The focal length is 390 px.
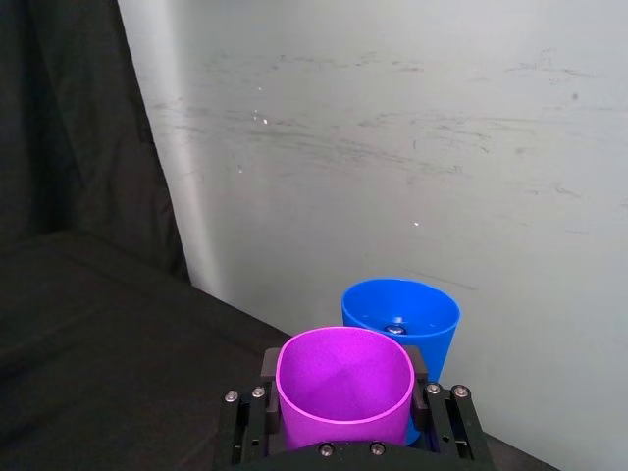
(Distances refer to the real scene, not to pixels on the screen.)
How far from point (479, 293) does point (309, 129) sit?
39.8 centimetres

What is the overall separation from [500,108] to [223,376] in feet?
1.536

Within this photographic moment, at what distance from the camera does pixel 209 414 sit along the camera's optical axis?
0.358 metres

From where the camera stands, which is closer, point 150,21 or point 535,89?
point 535,89

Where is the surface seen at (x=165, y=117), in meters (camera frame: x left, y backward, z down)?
(0.355, -0.922, -0.286)

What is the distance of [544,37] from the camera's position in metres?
0.444

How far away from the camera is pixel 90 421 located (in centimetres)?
35.4

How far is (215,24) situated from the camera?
2.374ft

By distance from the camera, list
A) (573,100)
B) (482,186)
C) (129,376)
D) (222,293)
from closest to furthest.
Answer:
(129,376) → (573,100) → (482,186) → (222,293)

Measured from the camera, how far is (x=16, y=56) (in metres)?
0.633

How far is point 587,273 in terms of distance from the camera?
20.01 inches

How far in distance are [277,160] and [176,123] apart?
316 mm

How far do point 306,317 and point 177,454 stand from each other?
0.582 meters

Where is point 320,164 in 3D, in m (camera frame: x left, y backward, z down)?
(-0.013, -0.702, -0.130)

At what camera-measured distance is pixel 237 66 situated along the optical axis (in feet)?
2.397

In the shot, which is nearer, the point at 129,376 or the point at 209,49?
the point at 129,376

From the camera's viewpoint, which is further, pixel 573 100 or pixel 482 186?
pixel 482 186

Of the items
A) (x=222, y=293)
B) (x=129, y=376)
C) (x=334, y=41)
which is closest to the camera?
(x=129, y=376)

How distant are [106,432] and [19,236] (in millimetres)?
536

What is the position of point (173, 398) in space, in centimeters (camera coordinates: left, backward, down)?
(13.7, -37.6, 15.9)

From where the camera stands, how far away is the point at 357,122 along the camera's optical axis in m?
0.626

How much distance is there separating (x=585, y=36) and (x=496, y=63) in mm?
92

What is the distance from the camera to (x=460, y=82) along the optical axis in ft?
1.685
